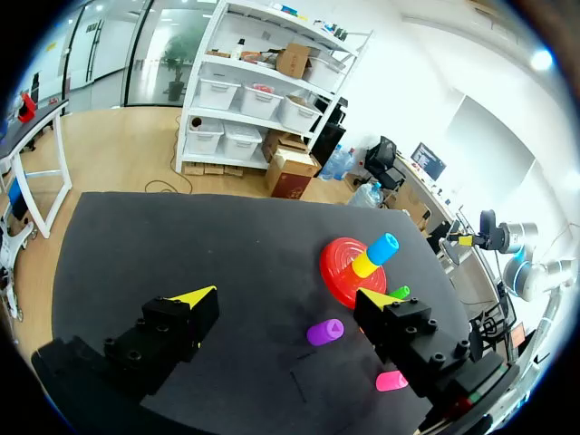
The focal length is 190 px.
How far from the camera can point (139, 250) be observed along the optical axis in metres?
0.217

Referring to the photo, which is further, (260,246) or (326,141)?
(326,141)

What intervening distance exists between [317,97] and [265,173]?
35.68 inches

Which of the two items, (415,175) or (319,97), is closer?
(319,97)

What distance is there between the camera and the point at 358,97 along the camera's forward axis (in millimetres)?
1871

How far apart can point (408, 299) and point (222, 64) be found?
183.3 cm

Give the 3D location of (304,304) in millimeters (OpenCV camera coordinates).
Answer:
(12, 136, 291)

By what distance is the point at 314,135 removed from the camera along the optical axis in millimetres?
1513

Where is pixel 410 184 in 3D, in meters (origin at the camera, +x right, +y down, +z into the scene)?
(1.523, -0.497, 2.203)

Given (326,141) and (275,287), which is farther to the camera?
(326,141)

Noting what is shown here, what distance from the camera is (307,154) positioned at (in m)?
1.582

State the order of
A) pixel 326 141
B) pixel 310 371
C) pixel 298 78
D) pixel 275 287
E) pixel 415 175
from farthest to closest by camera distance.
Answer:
1. pixel 415 175
2. pixel 326 141
3. pixel 298 78
4. pixel 275 287
5. pixel 310 371

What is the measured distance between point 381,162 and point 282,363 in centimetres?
260.0

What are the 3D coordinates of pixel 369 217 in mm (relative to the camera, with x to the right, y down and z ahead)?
(229, -11, 579)

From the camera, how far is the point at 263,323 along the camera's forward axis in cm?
24.2

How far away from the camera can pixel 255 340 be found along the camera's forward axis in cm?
21.9

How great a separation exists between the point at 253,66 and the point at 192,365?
136.8cm

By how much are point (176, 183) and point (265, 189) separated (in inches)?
31.29

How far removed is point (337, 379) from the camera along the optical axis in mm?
213

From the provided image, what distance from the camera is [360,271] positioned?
35.0 cm

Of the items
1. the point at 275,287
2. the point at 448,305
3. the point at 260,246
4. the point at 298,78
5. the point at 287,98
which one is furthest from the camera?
the point at 287,98

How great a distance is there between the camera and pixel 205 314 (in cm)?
8.8

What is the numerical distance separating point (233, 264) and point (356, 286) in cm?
22.6
